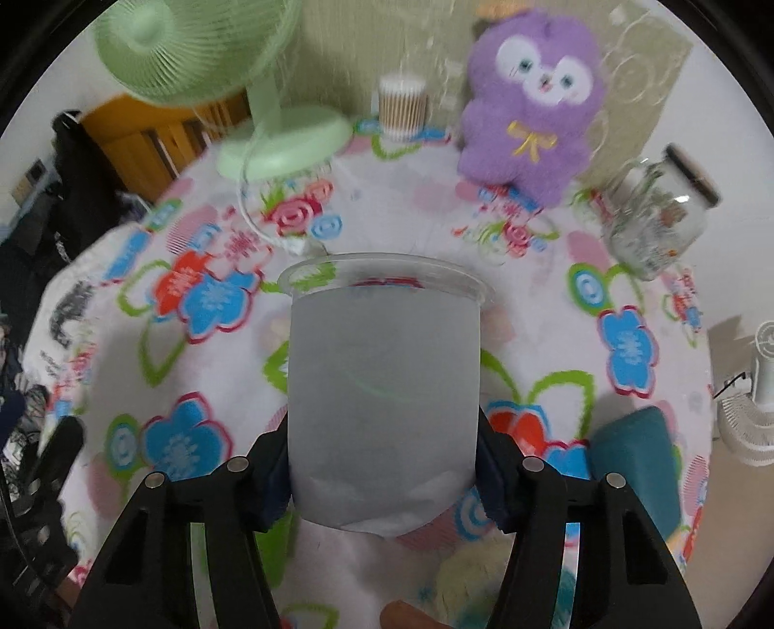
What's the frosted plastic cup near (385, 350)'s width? 5.7 centimetres
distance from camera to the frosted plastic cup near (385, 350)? 7.3 centimetres
